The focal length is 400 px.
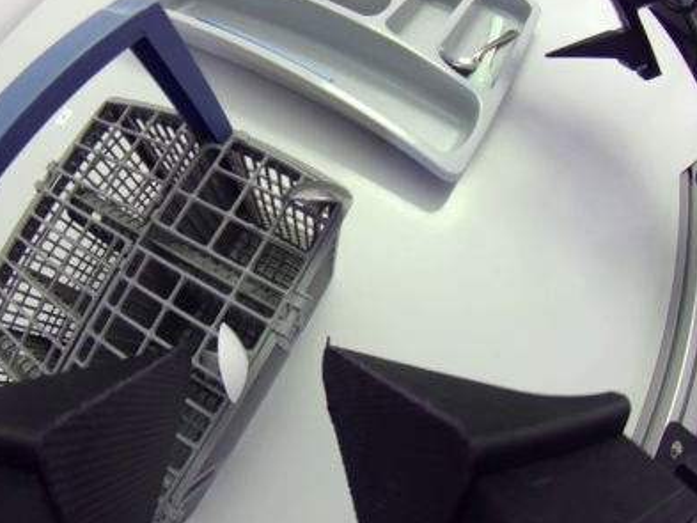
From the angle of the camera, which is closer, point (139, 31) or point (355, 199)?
point (139, 31)

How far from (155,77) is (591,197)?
35.4cm

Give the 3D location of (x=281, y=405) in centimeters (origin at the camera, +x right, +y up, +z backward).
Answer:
(-4.2, -9.6, -25.4)

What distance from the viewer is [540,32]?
380 millimetres

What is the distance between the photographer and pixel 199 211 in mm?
172

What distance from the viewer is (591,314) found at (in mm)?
288

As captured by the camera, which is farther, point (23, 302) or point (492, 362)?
point (492, 362)

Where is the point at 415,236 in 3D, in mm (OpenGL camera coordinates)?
(50, 18, -295)

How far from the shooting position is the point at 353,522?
9.23 inches

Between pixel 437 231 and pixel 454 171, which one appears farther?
pixel 437 231

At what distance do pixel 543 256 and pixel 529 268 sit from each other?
0.02 meters

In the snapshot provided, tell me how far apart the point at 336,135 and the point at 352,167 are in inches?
1.27

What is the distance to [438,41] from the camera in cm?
30.4

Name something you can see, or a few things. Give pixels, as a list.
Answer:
- grey mesh plastic basket [151, 227]

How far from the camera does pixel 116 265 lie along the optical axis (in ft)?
0.49

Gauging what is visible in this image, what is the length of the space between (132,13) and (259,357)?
128 millimetres

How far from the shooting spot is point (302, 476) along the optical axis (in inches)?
9.51

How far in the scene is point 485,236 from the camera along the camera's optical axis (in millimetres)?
299
